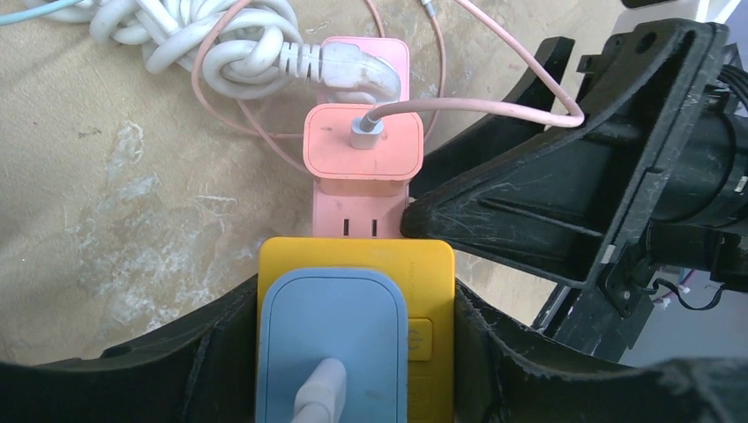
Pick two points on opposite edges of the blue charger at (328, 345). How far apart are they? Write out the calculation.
Physical size ≈ 3.8 cm
Opposite edges: (258, 345), (407, 345)
Size in the image = 407 - 258 = 149 px
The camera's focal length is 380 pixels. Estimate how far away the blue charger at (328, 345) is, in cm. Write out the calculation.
Depth = focal length × physical size / size in the image = 380 × 3.8 / 149 = 9.7 cm
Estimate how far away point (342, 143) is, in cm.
13.3
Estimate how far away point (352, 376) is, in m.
0.095
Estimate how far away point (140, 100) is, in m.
0.197
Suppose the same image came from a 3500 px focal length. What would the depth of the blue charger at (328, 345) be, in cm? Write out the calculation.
Depth = focal length × physical size / size in the image = 3500 × 3.8 / 149 = 89.3 cm
